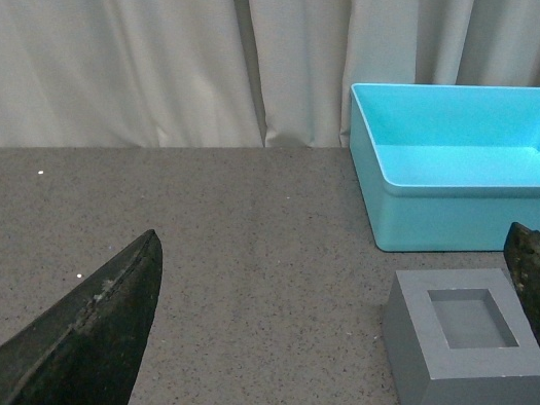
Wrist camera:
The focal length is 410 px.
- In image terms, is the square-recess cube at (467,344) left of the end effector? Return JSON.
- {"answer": false}
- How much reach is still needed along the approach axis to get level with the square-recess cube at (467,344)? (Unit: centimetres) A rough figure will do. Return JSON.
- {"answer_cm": 11}
